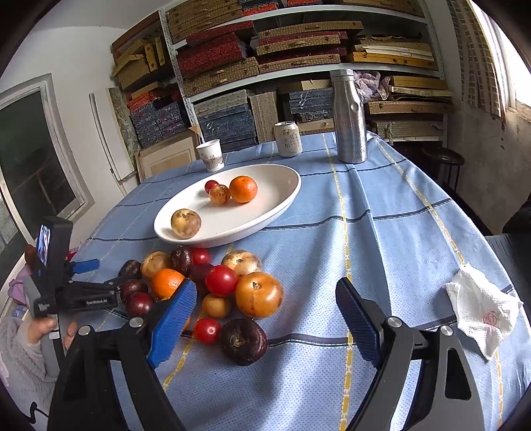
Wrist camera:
**Which would be harder to squeeze onto a nearly full shelf, the tangerine located at [244, 189] or the red tomato located at [207, 330]?**
the tangerine

**With fake shallow focus locked on the nearest part of the scene, which of the tangerine located at [244, 189] or the red tomato located at [207, 330] would look softer?**
the tangerine

